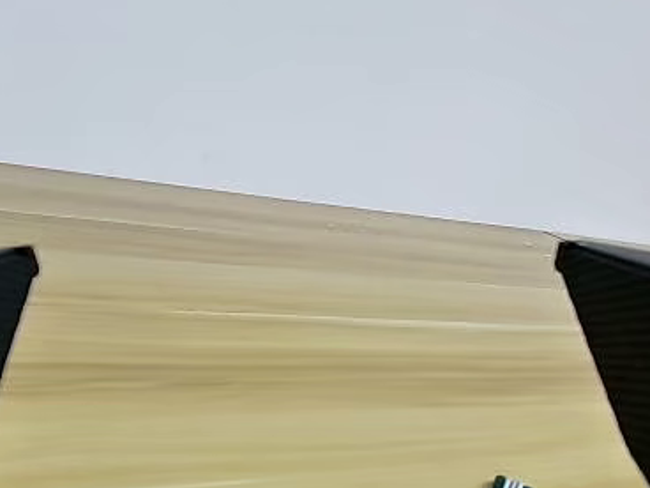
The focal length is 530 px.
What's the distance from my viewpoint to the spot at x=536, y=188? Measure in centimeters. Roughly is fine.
94 cm
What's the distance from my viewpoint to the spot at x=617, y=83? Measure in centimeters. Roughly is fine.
92 cm
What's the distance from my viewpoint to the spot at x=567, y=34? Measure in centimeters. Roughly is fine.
86 cm
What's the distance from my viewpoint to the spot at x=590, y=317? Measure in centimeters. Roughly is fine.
9 cm
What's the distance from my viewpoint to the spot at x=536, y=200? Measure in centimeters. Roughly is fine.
95 cm
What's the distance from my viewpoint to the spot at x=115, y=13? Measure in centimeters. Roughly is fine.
62 cm
